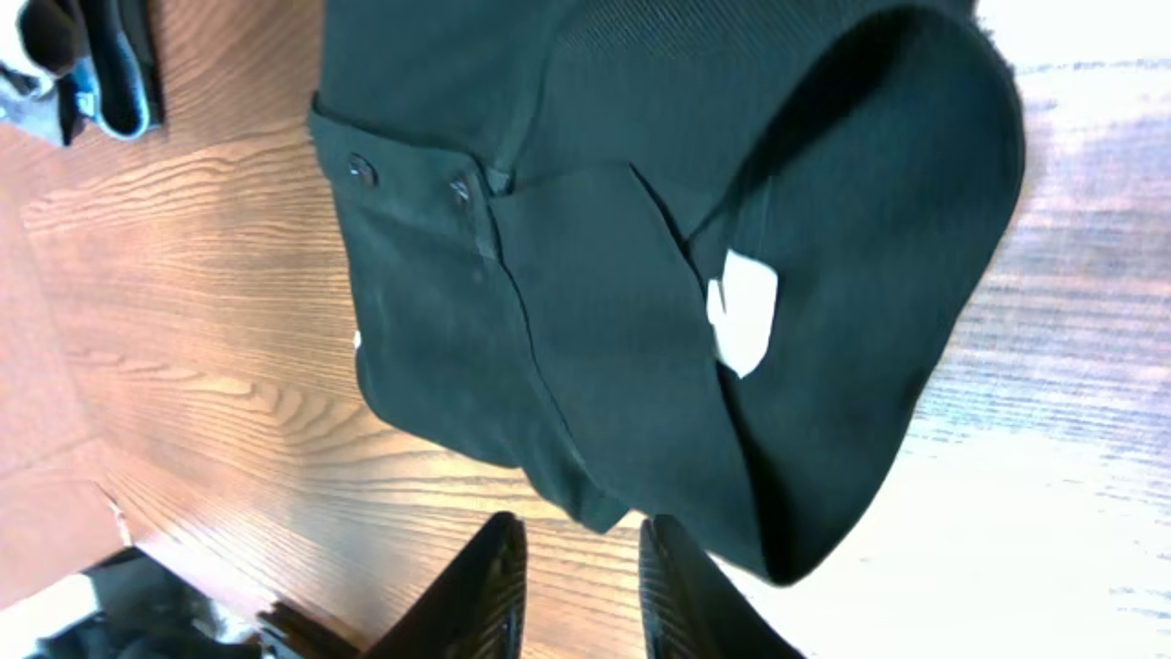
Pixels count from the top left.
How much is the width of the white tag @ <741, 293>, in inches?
0.7in

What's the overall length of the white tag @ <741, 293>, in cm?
3.2cm

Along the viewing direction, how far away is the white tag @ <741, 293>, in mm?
161mm

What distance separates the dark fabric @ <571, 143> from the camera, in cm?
17.3cm

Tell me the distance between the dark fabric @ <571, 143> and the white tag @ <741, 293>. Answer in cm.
6.5cm

